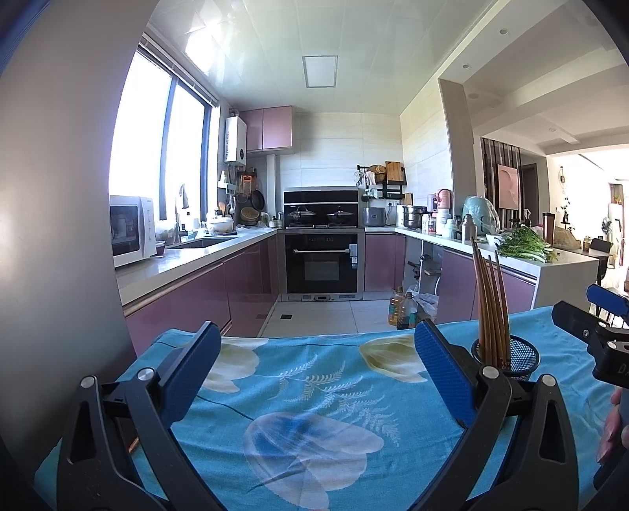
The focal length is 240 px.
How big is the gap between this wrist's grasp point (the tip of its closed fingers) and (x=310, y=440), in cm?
18.6

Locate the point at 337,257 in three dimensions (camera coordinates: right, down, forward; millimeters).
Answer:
(209, 41, 2529)

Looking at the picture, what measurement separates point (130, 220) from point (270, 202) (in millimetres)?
2338

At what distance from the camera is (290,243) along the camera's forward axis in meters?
2.516

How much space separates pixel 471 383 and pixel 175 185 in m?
2.158

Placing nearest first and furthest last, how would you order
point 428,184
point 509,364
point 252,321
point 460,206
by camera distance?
point 509,364 → point 252,321 → point 460,206 → point 428,184

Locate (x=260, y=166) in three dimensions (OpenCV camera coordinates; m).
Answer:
(-0.722, -1.113, 2.893)

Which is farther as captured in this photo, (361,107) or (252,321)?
(361,107)

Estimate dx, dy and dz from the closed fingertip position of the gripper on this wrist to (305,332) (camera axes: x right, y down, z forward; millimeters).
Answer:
(-97, 619, 1801)

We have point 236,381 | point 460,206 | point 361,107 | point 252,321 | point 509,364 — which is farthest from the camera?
point 361,107

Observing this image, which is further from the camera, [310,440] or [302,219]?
[302,219]

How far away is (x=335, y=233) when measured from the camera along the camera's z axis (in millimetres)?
2488

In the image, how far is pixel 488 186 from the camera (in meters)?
2.912

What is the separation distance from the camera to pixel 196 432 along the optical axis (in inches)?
7.75

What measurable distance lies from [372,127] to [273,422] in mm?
3269

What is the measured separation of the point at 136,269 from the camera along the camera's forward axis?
0.644 meters

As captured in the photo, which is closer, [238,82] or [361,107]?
[238,82]

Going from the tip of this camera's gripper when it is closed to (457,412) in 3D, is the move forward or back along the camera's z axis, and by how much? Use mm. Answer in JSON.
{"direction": "back", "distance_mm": 69}

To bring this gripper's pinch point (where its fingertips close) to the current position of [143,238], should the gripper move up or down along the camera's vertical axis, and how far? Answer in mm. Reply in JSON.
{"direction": "up", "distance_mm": 93}

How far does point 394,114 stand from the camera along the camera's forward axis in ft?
8.986

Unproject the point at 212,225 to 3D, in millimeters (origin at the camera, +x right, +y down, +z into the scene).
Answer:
(-937, -257, 2022)

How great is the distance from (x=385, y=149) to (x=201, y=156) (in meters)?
2.220

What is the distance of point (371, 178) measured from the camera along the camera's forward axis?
2.851 m

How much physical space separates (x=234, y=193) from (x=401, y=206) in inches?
71.16

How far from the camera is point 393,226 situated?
2705 millimetres

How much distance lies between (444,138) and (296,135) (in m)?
1.862

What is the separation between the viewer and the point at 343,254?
8.265 ft
